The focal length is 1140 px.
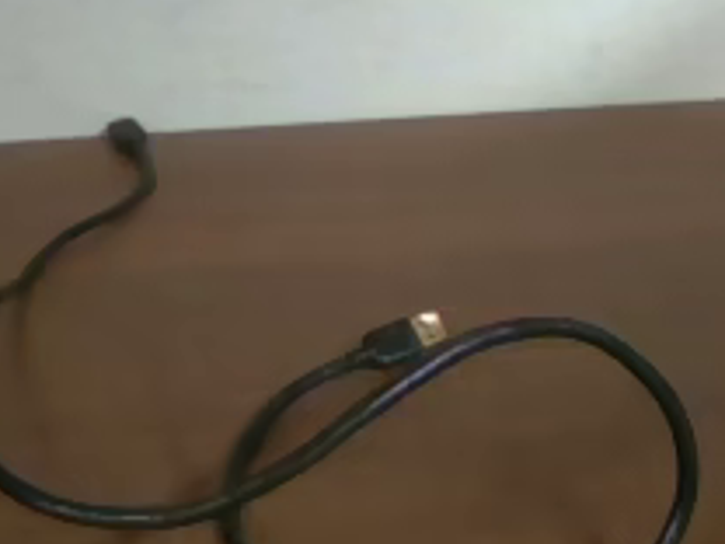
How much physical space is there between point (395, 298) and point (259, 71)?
0.662ft

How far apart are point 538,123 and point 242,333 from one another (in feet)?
0.777

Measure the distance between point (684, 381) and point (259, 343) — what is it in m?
0.160

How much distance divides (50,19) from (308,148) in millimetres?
151

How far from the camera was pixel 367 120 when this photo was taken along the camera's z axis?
62.4 centimetres

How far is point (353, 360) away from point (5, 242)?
7.74 inches

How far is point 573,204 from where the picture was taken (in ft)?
1.723

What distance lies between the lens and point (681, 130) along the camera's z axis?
23.14 inches

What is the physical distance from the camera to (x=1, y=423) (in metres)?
0.407

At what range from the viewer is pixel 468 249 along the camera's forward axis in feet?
1.625

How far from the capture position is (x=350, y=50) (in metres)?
0.608

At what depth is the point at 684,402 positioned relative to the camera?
394 mm

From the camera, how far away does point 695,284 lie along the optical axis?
46.2 centimetres

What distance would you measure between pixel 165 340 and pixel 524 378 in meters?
0.142

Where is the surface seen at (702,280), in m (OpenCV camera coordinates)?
(0.140, 0.003, 0.462)

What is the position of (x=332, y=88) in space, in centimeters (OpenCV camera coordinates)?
(-1.6, -10.0, 61.8)

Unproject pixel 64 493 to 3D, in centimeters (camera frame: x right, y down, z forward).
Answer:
(-9.7, 7.2, 37.3)

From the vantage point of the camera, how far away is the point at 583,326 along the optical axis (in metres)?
0.429
